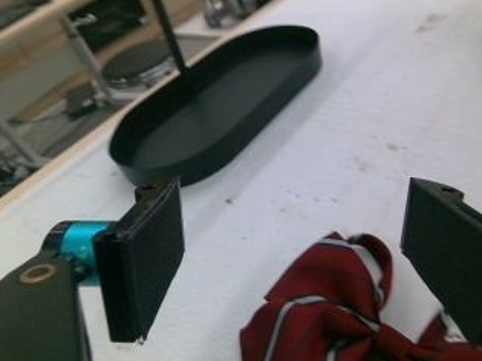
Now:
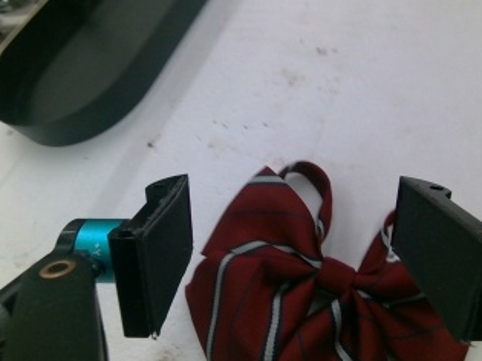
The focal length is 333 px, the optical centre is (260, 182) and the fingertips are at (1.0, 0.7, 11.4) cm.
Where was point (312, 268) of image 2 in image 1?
[370, 330]
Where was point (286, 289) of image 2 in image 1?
[342, 346]
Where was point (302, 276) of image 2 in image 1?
[359, 335]
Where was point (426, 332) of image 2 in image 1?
out of view
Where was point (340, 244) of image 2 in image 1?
[398, 318]
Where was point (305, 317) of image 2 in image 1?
out of view
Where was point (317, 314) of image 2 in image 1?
out of view
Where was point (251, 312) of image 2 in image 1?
[305, 360]
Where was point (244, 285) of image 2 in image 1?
[302, 332]
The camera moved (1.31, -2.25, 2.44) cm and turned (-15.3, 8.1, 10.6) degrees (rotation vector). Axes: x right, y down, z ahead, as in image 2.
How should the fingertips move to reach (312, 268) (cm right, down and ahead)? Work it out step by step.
Same point in image 1: (370, 330)
Lens distortion: small
Without the rotation = (370, 330) rotated by (15.3, -8.1, -10.6) degrees = (329, 214)
Shift in y = 214 - 268 = -54 px
Pixels from centre = 214 - 182 = 32 px
Depth = (focal length · move down - pixels from centre · move ahead) / shift = (333 · (-2.25) - 32 · 2.44) / (-54) = (-749.25 - 78.08) / (-54) = -827.33 / (-54) = 15.3 cm
Right of the camera = (x - centre x) · depth / focal length = (312 - 260) · 15.3 / 333 = 2.4 cm
Down from the camera = (y - centre y) · depth / focal length = (268 - 182) · 15.3 / 333 = 4.0 cm
From the fingertips = (right, down, depth) - fingertips = (2.4, 4.0, 15.3) - (1.0, 0.7, 11.4) = (1.4, 3.3, 3.9) cm
Between the fingers? no
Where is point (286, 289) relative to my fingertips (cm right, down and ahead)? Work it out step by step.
Same point in image 1: (342, 346)
Lens distortion: small
Without the rotation = (342, 346) rotated by (15.3, -8.1, -10.6) degrees = (307, 232)
Shift in y = 232 - 289 = -57 px
Pixels from centre = 232 - 182 = 50 px
Depth = (focal length · move down - pixels from centre · move ahead) / shift = (333 · (-2.25) - 50 · 2.44) / (-57) = (-749.25 - 122) / (-57) = -871.25 / (-57) = 15.3 cm
Right of the camera = (x - centre x) · depth / focal length = (286 - 260) · 15.3 / 333 = 1.2 cm
Down from the camera = (y - centre y) · depth / focal length = (289 - 182) · 15.3 / 333 = 4.9 cm
From the fingertips = (right, down, depth) - fingertips = (1.2, 4.9, 15.3) - (1.0, 0.7, 11.4) = (0.2, 4.2, 3.9) cm
Between the fingers? no
